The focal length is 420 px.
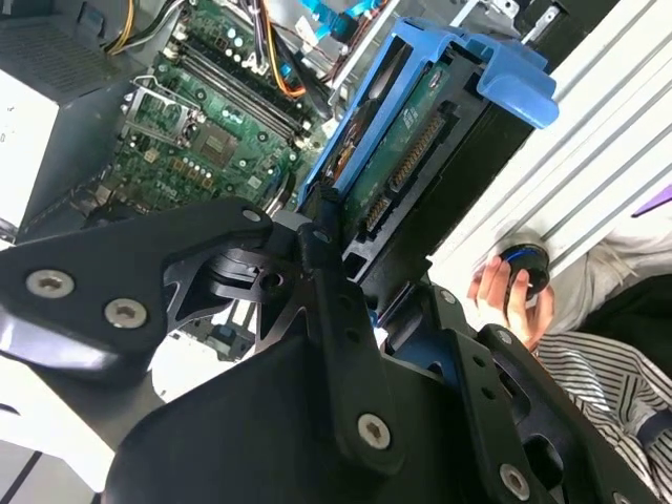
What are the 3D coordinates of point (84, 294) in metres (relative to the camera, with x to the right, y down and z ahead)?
(-0.040, 0.007, 0.066)

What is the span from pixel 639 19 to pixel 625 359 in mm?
601

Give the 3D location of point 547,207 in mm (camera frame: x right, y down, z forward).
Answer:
(256, -51, 496)

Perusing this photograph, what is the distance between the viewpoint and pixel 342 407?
0.06 meters

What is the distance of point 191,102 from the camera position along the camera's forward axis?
16.71 inches

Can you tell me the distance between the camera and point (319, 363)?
0.07 metres

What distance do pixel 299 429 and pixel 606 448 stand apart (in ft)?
0.23

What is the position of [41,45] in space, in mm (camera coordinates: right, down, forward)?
(-241, -169, 339)

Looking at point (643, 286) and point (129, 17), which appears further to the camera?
point (643, 286)

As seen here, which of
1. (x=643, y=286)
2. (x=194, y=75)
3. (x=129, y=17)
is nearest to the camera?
(x=129, y=17)

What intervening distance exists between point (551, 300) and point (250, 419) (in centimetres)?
53.4

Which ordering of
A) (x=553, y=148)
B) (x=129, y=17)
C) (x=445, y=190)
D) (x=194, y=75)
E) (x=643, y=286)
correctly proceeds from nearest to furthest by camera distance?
(x=445, y=190) → (x=129, y=17) → (x=194, y=75) → (x=553, y=148) → (x=643, y=286)

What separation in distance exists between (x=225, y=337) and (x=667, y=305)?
761 mm

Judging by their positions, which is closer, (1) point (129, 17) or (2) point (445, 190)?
(2) point (445, 190)

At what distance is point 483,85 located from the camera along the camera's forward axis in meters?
0.10

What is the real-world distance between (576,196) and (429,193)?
0.45m

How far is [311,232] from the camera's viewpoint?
0.12 metres

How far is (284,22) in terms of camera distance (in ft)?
1.17

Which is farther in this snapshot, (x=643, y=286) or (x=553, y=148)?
(x=643, y=286)

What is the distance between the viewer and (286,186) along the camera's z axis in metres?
0.41

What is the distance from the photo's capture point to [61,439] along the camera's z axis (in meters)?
0.06

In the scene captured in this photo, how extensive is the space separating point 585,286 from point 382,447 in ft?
2.97

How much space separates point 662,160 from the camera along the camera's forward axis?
0.46 m
